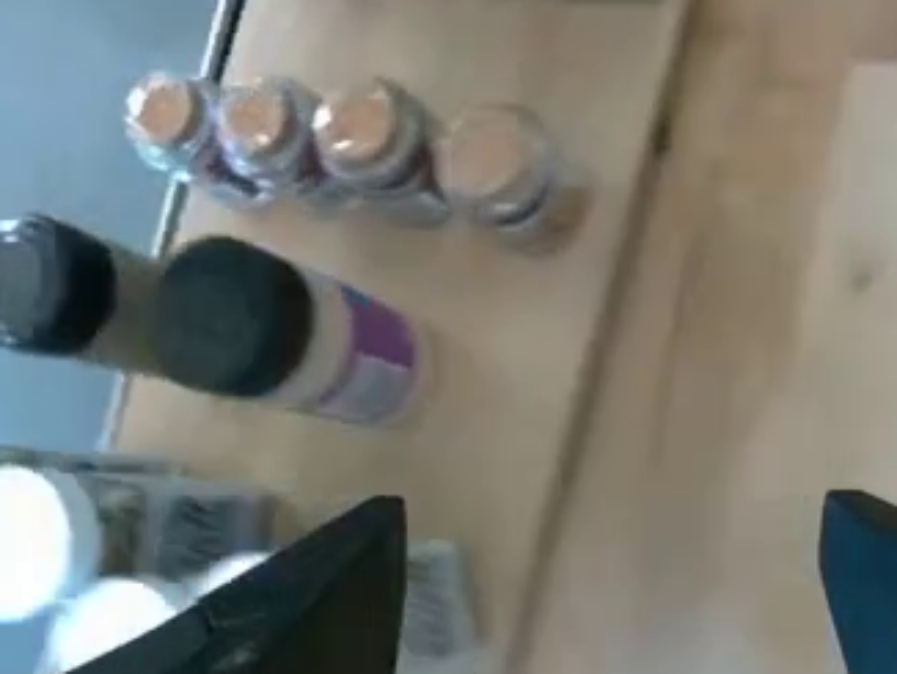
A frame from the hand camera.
If this image were a map with north pointing down, which of the black cap at x=232, y=317 or the spice jar at x=507, y=185 would lie further north?
[a] the spice jar
[b] the black cap
[b]

From the camera's view, which way, right or left, would the black cap at x=232, y=317 need to slide to meet the gripper?
[a] right
[b] left
[a]

Sliding the black cap at x=232, y=317 straight sideways in the image until it meets the spice jar at x=507, y=185, which direction would it travel: right or left?
[a] left
[b] right
[b]

